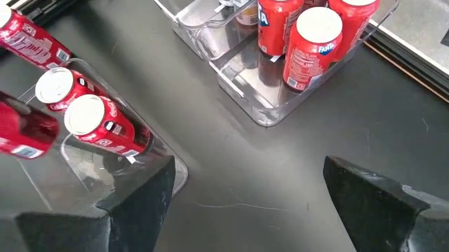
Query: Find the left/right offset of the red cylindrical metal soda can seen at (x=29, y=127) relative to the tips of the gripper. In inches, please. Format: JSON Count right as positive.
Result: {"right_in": -10.3}
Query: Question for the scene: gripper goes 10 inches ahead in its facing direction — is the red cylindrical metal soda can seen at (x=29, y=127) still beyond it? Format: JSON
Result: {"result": false}
